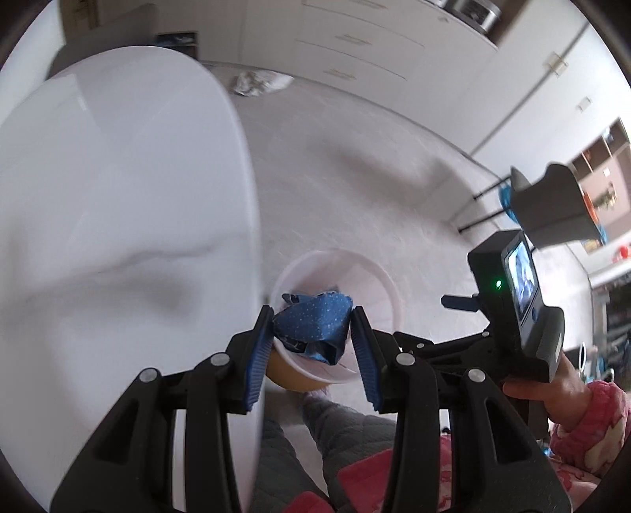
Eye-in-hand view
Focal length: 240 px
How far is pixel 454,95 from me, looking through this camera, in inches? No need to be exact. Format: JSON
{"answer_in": 46}
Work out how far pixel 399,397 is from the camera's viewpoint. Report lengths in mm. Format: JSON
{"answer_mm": 65}
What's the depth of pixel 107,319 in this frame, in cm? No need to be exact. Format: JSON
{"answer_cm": 14}
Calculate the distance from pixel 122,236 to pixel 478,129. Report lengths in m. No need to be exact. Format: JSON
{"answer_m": 2.03}
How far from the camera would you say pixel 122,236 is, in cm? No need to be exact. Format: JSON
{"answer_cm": 16}
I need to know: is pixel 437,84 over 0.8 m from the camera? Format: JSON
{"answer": true}
